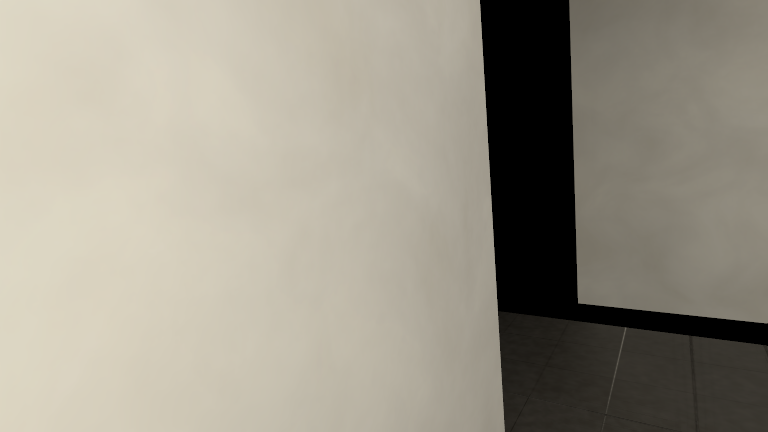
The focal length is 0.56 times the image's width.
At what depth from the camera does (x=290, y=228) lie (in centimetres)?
55.0

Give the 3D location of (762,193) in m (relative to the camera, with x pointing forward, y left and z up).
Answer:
(2.274, -1.979, 0.118)

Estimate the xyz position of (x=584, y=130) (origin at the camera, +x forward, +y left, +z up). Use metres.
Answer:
(2.681, -1.235, 0.527)

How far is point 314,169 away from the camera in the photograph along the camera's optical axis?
1.922 feet

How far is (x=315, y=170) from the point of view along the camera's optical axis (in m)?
0.588

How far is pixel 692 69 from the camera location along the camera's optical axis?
2342 millimetres

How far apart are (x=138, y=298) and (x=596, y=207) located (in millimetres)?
2799

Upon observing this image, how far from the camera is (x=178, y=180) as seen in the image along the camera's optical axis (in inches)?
16.73

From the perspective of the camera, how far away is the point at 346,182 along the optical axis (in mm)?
643

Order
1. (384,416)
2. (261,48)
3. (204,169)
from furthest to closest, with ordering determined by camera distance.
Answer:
(384,416) → (261,48) → (204,169)

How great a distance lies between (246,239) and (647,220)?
2.705 m

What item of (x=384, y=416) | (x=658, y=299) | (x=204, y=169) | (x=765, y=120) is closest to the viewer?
(x=204, y=169)

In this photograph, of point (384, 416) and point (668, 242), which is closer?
point (384, 416)

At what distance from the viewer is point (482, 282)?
1105mm

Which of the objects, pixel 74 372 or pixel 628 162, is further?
pixel 628 162

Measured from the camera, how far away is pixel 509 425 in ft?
5.658

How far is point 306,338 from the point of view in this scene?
1.885 ft

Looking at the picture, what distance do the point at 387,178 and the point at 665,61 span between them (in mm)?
2405

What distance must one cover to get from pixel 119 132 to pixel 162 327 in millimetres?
183

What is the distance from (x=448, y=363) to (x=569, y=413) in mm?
1134

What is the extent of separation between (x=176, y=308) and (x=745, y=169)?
2839 millimetres

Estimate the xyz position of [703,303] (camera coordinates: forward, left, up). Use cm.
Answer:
(250.2, -183.7, -50.3)

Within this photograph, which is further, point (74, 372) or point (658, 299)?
point (658, 299)
